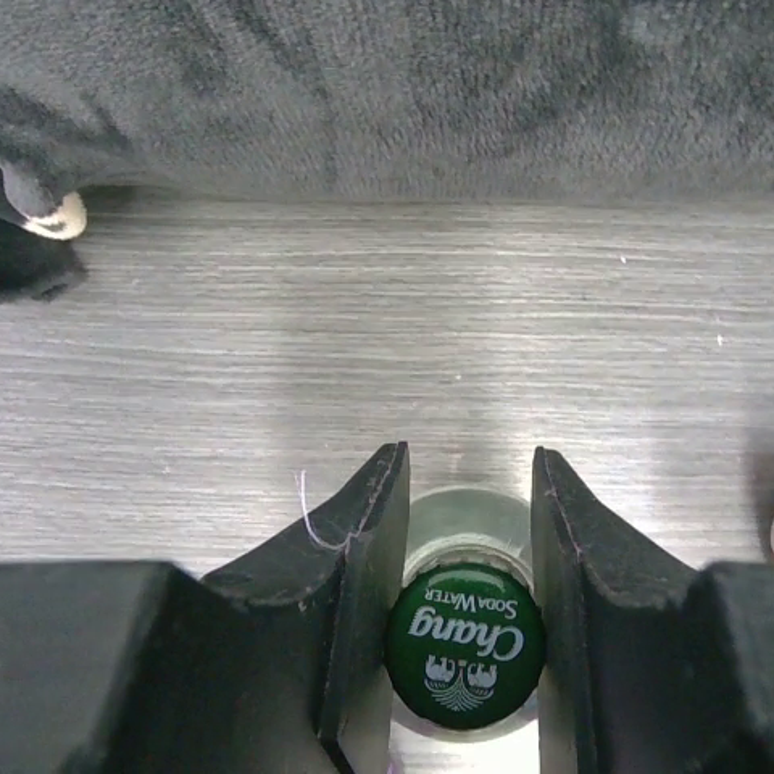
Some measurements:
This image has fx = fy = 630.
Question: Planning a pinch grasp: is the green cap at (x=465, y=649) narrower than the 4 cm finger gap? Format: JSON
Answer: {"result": true}

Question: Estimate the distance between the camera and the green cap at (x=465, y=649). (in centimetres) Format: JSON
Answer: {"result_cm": 10}

